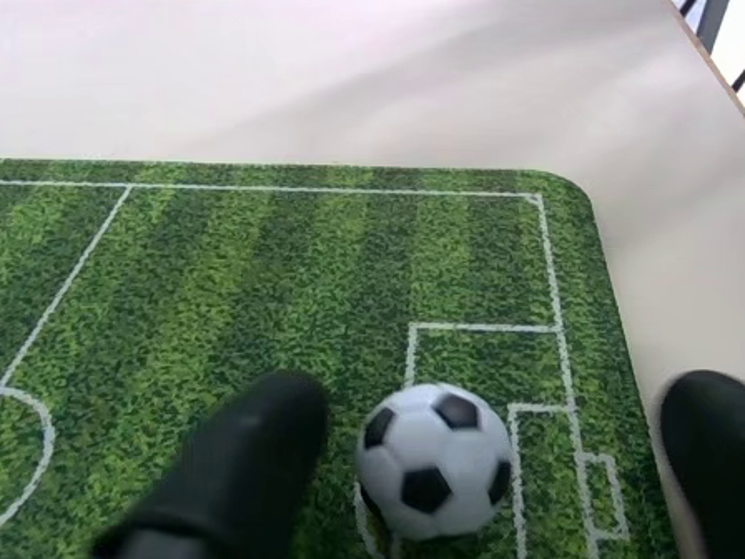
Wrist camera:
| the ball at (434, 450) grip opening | 0.022 m |
